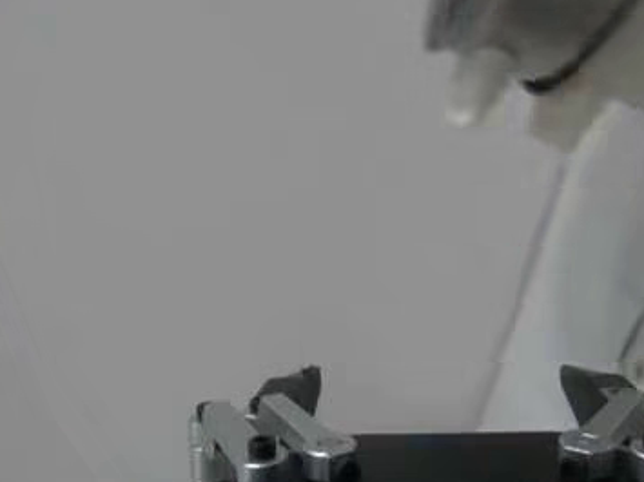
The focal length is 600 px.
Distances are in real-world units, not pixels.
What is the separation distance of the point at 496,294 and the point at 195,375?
1.210ft

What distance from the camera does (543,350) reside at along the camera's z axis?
1.926 feet

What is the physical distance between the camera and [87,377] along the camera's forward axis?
73.6 cm

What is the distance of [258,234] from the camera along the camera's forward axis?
68.9 centimetres

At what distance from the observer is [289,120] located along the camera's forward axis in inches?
25.96

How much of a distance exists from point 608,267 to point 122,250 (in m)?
0.51

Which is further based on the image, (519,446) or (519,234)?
(519,234)

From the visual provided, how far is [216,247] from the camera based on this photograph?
0.69m

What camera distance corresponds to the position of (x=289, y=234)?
68.8 cm

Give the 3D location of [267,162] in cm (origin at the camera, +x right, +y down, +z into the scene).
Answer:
(-5.7, -8.7, 67.1)

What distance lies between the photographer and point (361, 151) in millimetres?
663

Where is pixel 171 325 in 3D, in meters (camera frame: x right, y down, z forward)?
(-0.170, 0.097, 0.718)

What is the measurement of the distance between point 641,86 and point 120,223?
0.56 m

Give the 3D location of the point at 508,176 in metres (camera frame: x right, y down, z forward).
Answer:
(0.214, -0.074, 0.660)

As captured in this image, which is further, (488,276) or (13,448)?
(13,448)

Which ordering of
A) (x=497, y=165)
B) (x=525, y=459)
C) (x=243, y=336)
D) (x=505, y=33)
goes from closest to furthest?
(x=525, y=459) → (x=505, y=33) → (x=497, y=165) → (x=243, y=336)

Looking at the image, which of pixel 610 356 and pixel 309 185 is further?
pixel 309 185

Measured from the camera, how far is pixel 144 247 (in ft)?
2.29

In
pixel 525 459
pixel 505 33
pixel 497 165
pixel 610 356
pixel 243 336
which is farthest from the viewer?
pixel 243 336

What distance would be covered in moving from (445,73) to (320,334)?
1.087ft

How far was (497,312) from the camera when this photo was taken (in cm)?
69.5

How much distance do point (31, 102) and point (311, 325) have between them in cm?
38.0

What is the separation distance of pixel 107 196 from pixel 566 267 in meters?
0.50
